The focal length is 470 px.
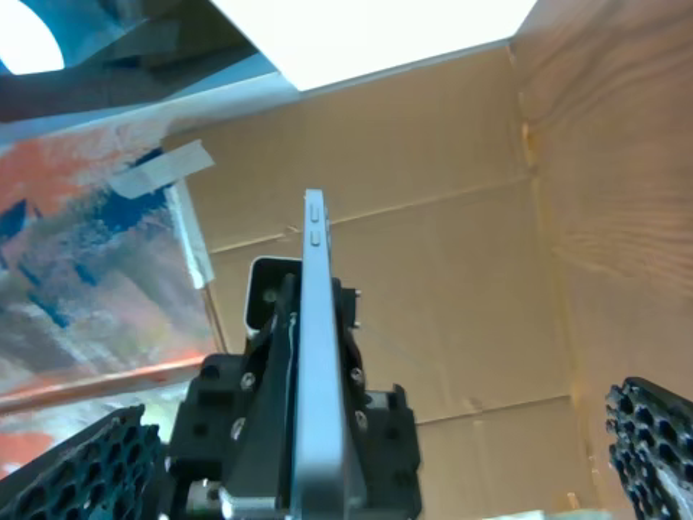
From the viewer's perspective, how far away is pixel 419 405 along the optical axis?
2.709ft

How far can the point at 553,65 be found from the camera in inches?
22.46

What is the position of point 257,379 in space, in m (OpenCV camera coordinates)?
(-0.034, 0.046, 0.184)

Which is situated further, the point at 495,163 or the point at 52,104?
the point at 52,104

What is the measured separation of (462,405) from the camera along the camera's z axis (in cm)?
81.5

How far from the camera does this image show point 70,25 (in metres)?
0.774

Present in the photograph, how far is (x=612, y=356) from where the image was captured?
0.586 meters

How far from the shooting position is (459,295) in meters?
0.791

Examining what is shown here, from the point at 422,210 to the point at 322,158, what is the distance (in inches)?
7.45

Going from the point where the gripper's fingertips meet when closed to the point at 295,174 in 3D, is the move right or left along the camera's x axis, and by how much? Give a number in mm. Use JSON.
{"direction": "left", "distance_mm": 90}

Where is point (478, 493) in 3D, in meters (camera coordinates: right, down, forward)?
(0.239, 0.422, 0.836)

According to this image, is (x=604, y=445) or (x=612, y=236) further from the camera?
(x=612, y=236)

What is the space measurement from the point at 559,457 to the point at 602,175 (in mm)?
540

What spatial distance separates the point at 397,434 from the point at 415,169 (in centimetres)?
62.5

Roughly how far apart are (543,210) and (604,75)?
0.323 m

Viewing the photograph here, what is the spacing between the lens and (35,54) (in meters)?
0.788

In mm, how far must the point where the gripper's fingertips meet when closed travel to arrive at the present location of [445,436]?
804

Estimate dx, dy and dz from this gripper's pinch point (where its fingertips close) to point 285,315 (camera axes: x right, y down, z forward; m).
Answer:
(-0.021, -0.018, 0.048)

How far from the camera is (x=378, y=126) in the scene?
775mm

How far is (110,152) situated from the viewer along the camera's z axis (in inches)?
32.53

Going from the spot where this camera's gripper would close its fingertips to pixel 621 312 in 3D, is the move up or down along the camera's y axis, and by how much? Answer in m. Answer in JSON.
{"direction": "down", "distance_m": 0.027}

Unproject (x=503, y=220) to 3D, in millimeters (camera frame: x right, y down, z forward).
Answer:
(260, -66, 767)

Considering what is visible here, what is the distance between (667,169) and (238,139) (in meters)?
0.633

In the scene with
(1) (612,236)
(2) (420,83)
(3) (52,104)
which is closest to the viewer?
(1) (612,236)

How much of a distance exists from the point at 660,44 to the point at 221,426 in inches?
15.95

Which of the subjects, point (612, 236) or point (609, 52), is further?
point (612, 236)

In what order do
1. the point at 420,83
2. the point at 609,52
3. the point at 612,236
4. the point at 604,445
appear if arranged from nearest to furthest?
the point at 604,445
the point at 609,52
the point at 612,236
the point at 420,83
